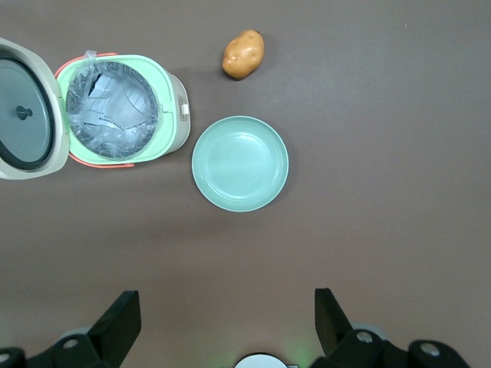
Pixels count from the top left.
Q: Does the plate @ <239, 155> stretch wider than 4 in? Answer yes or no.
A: yes
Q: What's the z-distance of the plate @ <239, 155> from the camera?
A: 621 mm
